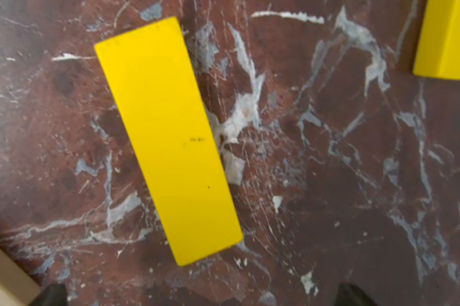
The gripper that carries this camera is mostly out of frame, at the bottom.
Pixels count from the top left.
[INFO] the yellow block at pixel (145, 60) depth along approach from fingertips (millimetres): 44
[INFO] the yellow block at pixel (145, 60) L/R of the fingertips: left
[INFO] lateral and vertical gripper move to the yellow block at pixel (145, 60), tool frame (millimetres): left: 20, up: 54
